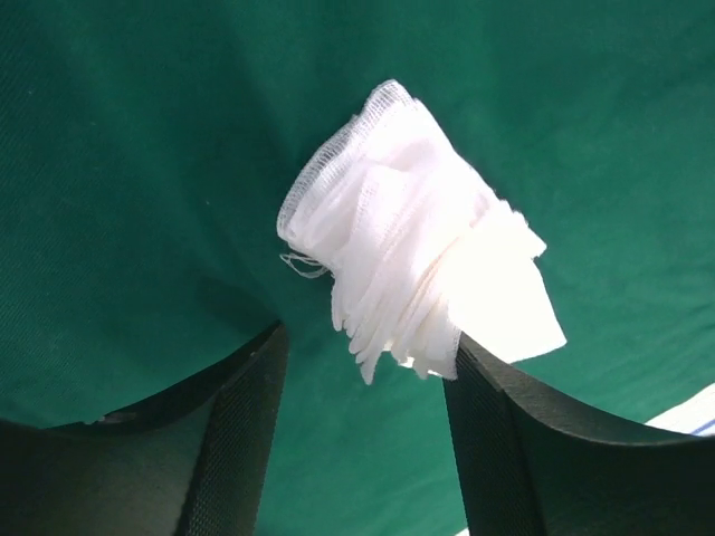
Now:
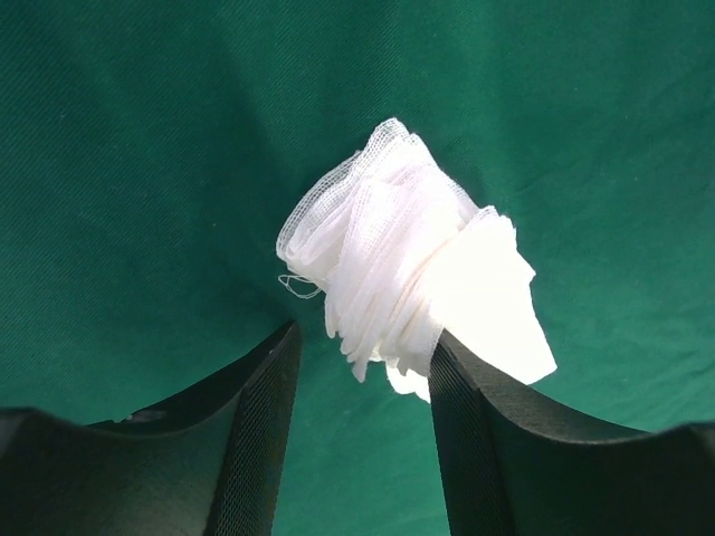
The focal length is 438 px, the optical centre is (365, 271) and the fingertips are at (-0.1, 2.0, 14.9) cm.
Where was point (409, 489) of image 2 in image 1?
[420, 457]
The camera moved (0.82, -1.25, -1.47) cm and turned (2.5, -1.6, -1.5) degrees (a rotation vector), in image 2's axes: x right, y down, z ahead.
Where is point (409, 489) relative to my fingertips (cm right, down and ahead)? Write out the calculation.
Match in image 1: (420, 457)
Lens distortion: small
Corrected for the turn = (420, 457) rotated by (-2.5, 1.6, 1.5) degrees = (428, 482)
Shift in x = 428 - 409 = 19 px
Pixels from centre = 428 - 365 = 63 px
Depth = (focal length × move right - pixels from centre × move ahead) / shift = (438 × 0.82 - 63 × (-1.47)) / 19 = (359.16 - (-92.61)) / 19 = 451.77 / 19 = 23.8 cm
Right of the camera ≈ 2.4 cm
Down from the camera ≈ 12.0 cm
From the fingertips = (right, down, depth) - fingertips = (2.4, 12.0, 23.8) - (-0.1, 2.0, 14.9) = (2.5, 10.0, 8.9) cm
Between the fingers? no
